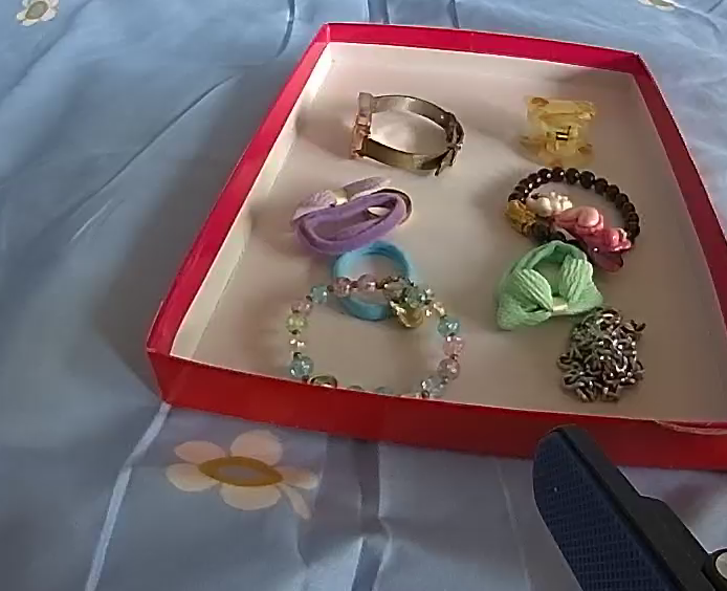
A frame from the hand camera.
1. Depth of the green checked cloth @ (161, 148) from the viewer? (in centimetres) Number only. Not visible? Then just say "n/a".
n/a
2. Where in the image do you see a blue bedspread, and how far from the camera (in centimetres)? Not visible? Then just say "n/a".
(83, 79), 43.3 cm
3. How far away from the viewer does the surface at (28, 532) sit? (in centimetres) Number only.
16.6
